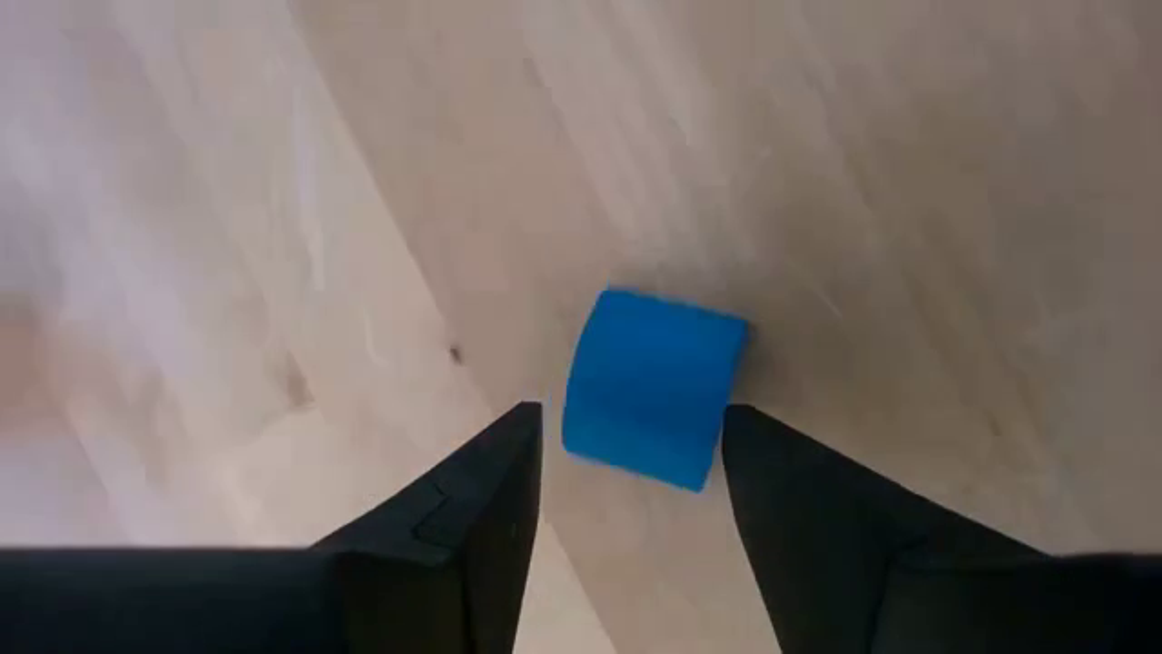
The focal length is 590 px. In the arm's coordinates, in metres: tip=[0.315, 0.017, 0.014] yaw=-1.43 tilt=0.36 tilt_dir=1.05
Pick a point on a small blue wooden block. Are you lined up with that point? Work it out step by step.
Small blue wooden block: at (656, 386)
Going straight down, the gripper lands at: (640, 435)
Offset right in the picture ≈ 0.003 m
Offset up in the picture ≈ 0.010 m
Picture right, in the arm's axes = (cos(yaw), sin(yaw)) = (cos(-1.43), sin(-1.43)) = (0.140, -0.990)
Picture up, in the arm's axes = (-sin(yaw), cos(yaw)) = (0.990, 0.140)
Move = offset right * picture right + offset up * picture up = 0.003 * (0.140, -0.990) + 0.010 * (0.990, 0.140) = (0.010, -0.002) m
Goal = tip + move = (0.315, 0.017) + (0.010, -0.002) = (0.325, 0.015) m
Distance to move = sqrt(0.010^2 + (-0.002)^2) = 0.010 m
Lined up (within 0.02 m)? 0.010 < 0.02, so yes
